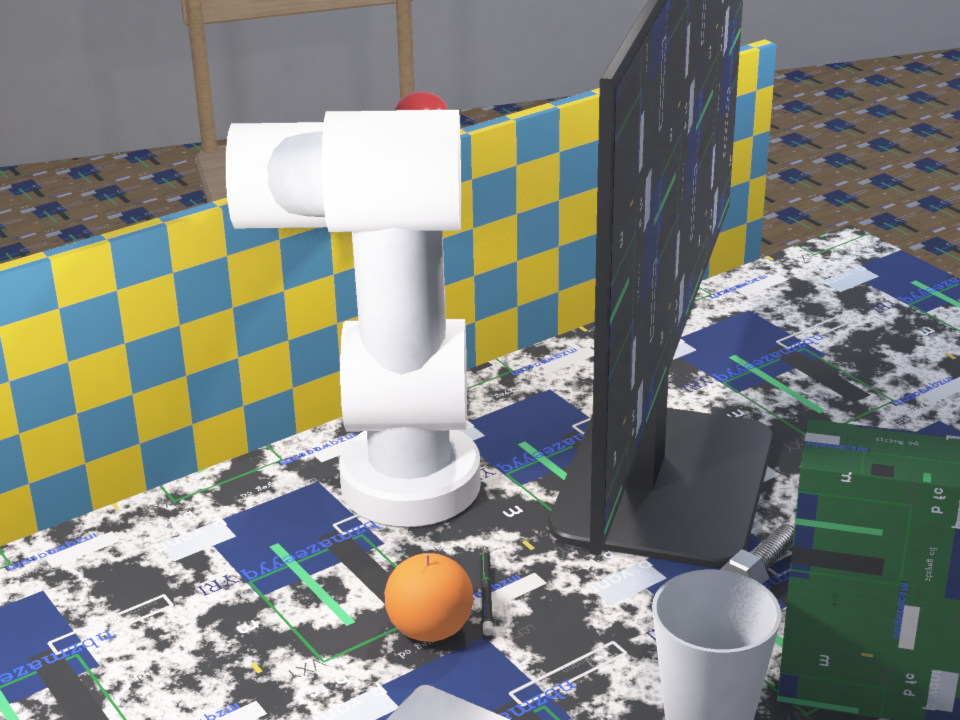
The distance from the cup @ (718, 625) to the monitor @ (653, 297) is 0.8 ft.
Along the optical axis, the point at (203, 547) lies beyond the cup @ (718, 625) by 0.6 ft.
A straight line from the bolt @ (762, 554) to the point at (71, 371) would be 2.2 ft long.
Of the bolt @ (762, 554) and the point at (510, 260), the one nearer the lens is the bolt @ (762, 554).
